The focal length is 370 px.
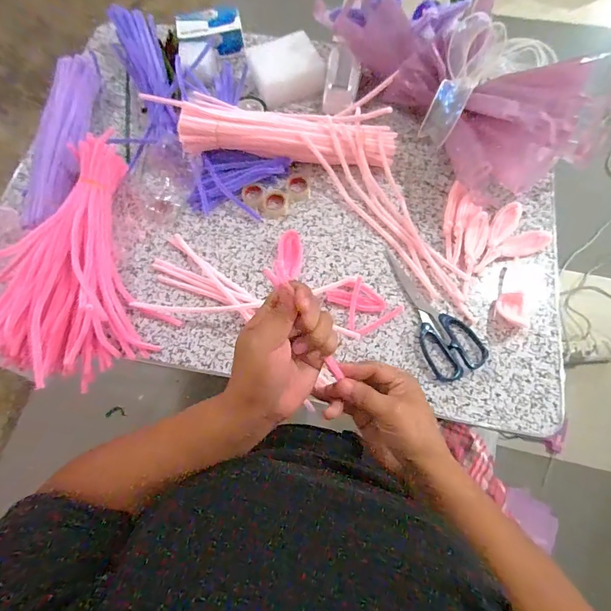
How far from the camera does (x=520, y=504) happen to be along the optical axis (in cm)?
97.1

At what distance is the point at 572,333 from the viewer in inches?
44.46

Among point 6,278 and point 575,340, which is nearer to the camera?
point 6,278

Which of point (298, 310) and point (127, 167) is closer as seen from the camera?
point (298, 310)

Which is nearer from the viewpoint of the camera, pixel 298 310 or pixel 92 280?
pixel 298 310

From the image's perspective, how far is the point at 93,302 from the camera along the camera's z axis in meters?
0.45

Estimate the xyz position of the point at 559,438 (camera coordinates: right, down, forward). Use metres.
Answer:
(0.694, 0.363, 1.007)

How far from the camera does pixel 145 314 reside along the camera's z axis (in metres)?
0.48

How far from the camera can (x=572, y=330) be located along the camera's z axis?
3.717 feet

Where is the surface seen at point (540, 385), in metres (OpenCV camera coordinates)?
(0.279, 0.095, 0.438)

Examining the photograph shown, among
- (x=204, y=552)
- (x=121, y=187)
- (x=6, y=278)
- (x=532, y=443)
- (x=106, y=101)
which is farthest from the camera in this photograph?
(x=532, y=443)

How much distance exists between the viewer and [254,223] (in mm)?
521

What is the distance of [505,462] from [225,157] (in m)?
1.06

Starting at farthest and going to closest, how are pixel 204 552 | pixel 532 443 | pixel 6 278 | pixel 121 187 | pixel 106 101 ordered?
pixel 532 443 > pixel 106 101 > pixel 121 187 > pixel 6 278 > pixel 204 552

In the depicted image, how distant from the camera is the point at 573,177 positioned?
1.41 meters

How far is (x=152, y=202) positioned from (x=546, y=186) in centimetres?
56.6

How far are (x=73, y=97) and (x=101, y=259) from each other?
27.8 cm

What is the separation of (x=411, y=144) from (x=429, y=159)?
0.130 feet

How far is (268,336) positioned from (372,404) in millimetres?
117

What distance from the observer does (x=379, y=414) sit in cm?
33.4

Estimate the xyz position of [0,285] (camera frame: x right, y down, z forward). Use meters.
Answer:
(-0.364, -0.023, 0.439)

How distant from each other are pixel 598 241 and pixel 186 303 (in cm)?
138.2

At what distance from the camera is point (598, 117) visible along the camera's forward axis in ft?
4.56
